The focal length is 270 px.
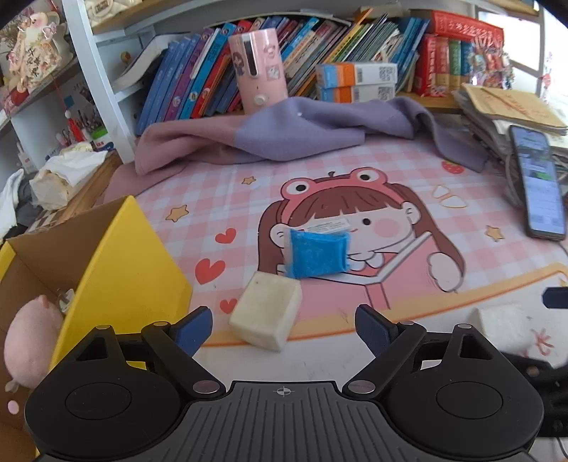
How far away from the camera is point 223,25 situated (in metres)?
0.366

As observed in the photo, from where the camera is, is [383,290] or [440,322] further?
[383,290]

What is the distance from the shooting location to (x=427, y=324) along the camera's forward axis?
18.6 cm

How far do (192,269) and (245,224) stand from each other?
0.259 ft

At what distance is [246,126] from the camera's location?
1.141 feet

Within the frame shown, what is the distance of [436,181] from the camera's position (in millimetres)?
306

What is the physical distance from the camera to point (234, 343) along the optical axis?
8.02 inches

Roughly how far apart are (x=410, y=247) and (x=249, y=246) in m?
0.165

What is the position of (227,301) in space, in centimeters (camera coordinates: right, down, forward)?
(-5.2, 5.0, 23.4)

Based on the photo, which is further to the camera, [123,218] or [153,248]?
[153,248]

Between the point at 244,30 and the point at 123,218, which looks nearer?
the point at 123,218

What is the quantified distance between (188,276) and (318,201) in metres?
0.170

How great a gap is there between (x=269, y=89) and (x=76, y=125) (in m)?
0.452

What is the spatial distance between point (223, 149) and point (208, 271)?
0.730 ft

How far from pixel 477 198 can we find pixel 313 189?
0.220 meters

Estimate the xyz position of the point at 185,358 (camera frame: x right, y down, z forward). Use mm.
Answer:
(-31, 34, 72)

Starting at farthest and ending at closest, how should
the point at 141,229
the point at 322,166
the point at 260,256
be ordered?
the point at 322,166 > the point at 260,256 > the point at 141,229

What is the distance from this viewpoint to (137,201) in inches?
15.27

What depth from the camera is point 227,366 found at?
19.1 cm

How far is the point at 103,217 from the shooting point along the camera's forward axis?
17.2cm

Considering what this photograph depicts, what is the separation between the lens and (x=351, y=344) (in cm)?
18.9

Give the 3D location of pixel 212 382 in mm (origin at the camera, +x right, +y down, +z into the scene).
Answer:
(-19, 37, 62)

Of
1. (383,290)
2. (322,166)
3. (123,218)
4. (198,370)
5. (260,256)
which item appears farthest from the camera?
(322,166)
